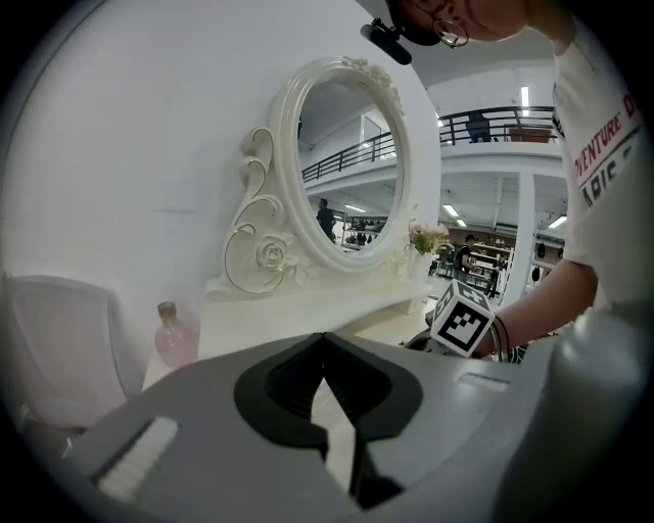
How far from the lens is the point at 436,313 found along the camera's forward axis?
0.197m

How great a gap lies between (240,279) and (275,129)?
0.930 ft

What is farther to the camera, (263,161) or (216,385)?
(263,161)

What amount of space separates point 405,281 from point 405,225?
0.232 m

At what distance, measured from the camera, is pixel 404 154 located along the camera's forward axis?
48.5cm

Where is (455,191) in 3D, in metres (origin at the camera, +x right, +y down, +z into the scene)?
(3.335, -1.763, 3.064)

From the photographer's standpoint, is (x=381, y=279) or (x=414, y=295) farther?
(x=381, y=279)

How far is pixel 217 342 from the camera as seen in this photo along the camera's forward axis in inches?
6.37

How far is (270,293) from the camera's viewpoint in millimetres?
302

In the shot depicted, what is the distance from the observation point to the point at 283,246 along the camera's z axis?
28.9 cm

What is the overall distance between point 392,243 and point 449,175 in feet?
10.484

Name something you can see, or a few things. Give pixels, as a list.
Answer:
- oval white-framed mirror (347, 175)
- plain white panel wall (134, 154)

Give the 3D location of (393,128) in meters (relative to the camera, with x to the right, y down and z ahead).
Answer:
(0.260, -0.499, 0.447)

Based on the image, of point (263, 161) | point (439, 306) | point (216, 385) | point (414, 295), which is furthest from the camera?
point (414, 295)

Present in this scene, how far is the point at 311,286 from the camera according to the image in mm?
361

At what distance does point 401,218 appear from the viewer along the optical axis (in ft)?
1.717

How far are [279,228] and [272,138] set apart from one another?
0.166 metres

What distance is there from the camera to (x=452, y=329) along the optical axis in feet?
0.503
